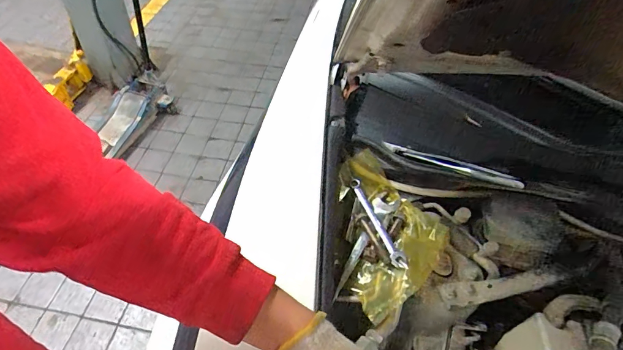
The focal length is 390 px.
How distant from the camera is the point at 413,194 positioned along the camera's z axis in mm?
620

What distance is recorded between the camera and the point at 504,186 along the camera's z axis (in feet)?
1.826

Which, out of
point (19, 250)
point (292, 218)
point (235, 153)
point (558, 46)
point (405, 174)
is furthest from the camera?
point (235, 153)

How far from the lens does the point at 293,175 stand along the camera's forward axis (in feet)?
5.524

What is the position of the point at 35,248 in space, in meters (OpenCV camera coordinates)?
(-0.230, 0.061, 0.312)

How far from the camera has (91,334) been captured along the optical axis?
1415mm

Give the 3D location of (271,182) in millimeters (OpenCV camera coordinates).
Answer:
(-184, 34, 1728)

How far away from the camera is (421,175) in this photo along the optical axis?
59.5 centimetres

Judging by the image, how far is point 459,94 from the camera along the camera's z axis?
0.647 m

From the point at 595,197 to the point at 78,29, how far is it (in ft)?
8.301

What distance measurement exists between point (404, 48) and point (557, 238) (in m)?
0.357

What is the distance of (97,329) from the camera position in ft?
4.721

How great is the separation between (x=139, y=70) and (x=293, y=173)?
1.365m

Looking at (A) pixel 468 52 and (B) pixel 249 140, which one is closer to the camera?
(A) pixel 468 52

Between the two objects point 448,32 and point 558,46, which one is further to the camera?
point 558,46

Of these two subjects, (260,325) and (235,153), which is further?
(235,153)

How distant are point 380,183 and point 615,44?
0.325 meters

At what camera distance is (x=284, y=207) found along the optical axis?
1689mm

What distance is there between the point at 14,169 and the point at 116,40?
236.8 centimetres

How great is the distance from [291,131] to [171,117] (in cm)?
108.2

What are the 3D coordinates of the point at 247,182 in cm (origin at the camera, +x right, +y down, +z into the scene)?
(-29.6, 3.5, 175.9)

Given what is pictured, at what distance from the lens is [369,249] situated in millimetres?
535

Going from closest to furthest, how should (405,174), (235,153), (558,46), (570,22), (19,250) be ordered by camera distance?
1. (19,250)
2. (570,22)
3. (558,46)
4. (405,174)
5. (235,153)
